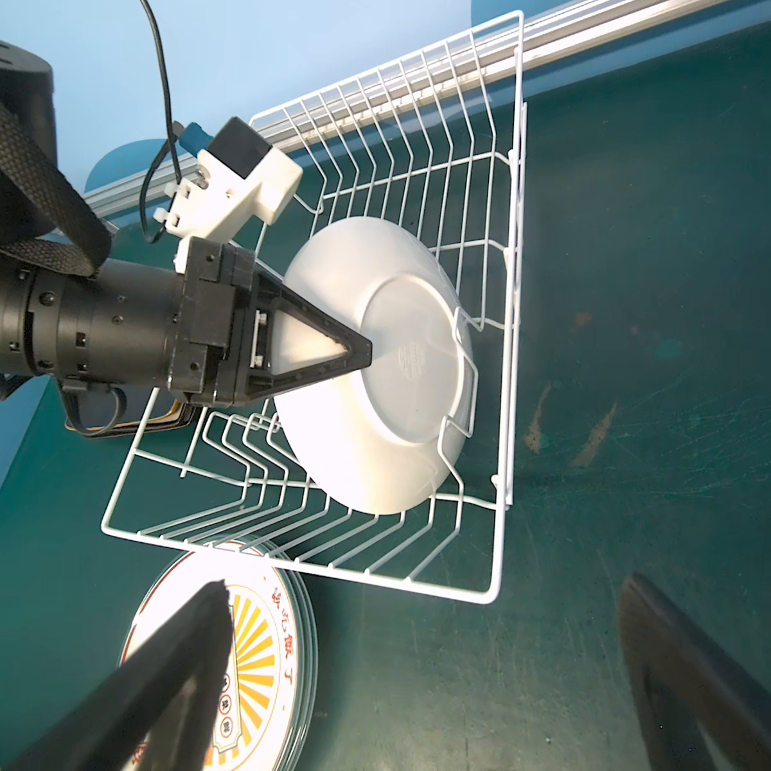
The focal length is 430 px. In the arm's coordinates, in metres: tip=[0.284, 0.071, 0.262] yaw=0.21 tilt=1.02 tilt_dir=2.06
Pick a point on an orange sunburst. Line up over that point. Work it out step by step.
Orange sunburst: pixel (262, 654)
Spot straight below the gripper: (560, 598)
Offset right in the picture ≈ -0.243 m
Offset up in the picture ≈ -0.037 m
Picture right, in the arm's axes = (cos(yaw), sin(yaw)) = (cos(0.21), sin(0.21)) = (0.978, 0.208)
Picture up, in the arm's axes = (-sin(yaw), cos(yaw)) = (-0.208, 0.978)
Move = offset right × picture right + offset up × picture up = -0.243 × (0.978, 0.208) + (-0.037) × (-0.208, 0.978) = (-0.230, -0.087) m
New position = tip + move = (0.284, 0.071) + (-0.230, -0.087) = (0.054, -0.016) m
Distance to move = √((-0.230)² + (-0.087)²) = 0.246 m
Lined up before the move (within 0.02 m)? 0.246 ≥ 0.02, so no
